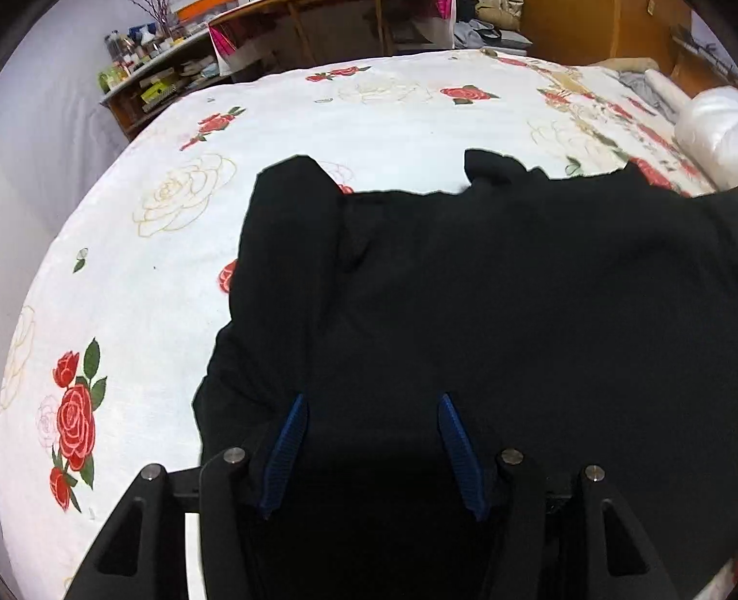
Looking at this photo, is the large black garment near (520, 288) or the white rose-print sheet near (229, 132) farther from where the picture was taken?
It's the white rose-print sheet.

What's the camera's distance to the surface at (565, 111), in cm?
Maybe 39.2 cm.

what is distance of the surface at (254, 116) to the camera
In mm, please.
Maybe 474 mm.

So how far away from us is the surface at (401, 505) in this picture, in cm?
Roughly 10.6 cm.

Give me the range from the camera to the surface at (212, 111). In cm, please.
Its depth is about 55.8 cm.

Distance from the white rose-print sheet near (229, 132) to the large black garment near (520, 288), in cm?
Roughly 54.3 cm in a straight line.

